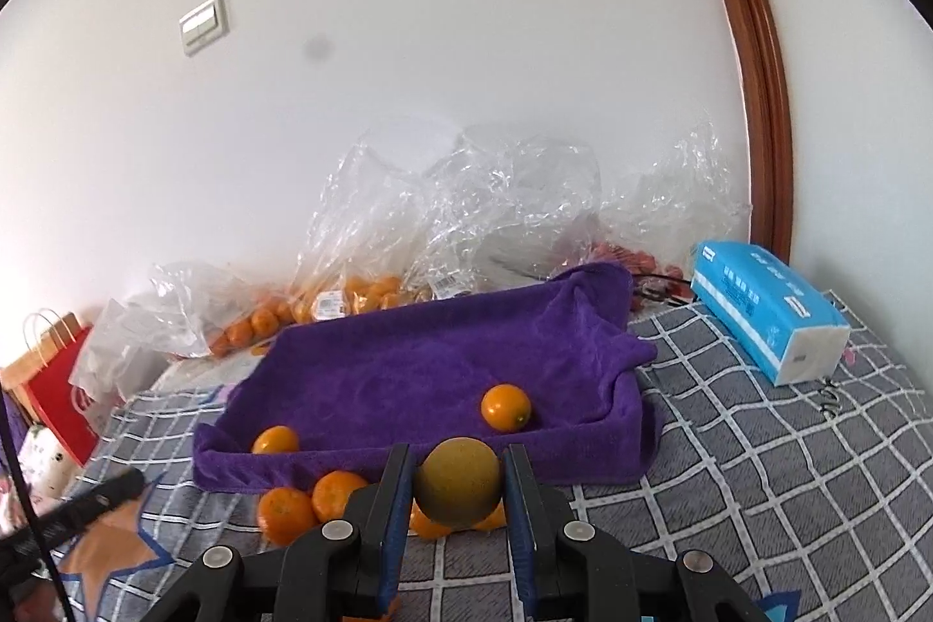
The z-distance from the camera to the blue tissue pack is 8 inches.
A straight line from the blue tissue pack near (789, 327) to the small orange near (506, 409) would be 9 inches long.
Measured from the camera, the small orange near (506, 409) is 10 inches away.
